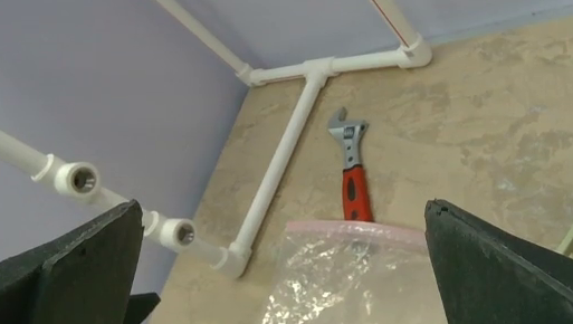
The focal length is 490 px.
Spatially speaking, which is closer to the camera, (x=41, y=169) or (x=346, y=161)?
(x=41, y=169)

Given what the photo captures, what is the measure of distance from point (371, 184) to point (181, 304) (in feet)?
1.182

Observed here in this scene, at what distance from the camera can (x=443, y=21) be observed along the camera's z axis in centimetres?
71.9

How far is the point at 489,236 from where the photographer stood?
0.108m

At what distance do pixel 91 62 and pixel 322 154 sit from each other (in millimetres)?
400

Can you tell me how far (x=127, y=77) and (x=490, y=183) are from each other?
1.948ft

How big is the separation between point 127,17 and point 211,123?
247 millimetres

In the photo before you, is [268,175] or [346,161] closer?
[346,161]

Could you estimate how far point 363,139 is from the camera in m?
0.714

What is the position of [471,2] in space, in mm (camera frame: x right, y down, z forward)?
(265, -227, 675)

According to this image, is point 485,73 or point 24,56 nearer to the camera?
point 485,73

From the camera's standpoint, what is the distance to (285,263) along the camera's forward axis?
26.35 inches

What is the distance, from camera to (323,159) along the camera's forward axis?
2.448 ft

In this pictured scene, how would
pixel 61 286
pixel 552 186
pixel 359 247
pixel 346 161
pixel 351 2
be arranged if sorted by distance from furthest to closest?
pixel 351 2
pixel 346 161
pixel 359 247
pixel 552 186
pixel 61 286

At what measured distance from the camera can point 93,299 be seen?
0.111 meters

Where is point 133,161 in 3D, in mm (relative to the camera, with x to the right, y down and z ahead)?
(-259, -2, 824)

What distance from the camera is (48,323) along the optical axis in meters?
0.091

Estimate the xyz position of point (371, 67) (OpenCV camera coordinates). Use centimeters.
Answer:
(13.6, -15.2, 76.9)

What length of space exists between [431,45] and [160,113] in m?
0.474

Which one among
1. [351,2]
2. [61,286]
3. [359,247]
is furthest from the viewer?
[351,2]

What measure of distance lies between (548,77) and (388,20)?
213 millimetres

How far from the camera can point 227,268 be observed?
699mm

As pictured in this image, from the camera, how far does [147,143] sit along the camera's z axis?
2.767 feet
